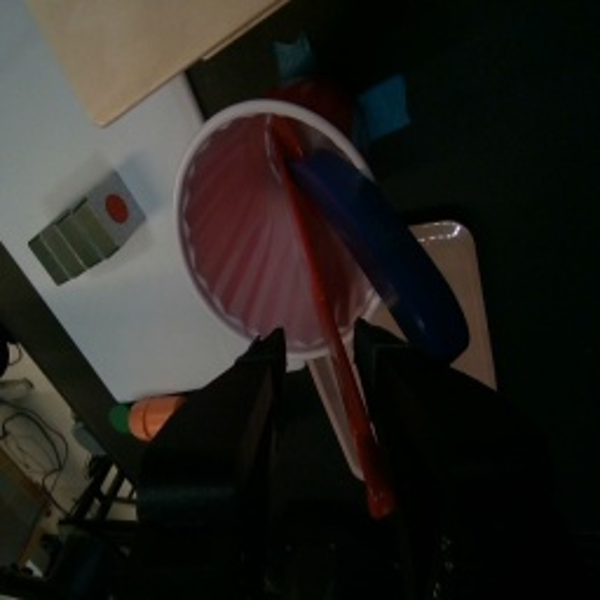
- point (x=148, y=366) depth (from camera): 40.9 cm
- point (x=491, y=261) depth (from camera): 25.8 cm
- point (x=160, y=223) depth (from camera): 30.9 cm
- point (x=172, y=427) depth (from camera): 8.1 cm
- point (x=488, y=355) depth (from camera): 29.0 cm
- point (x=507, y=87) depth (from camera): 20.7 cm
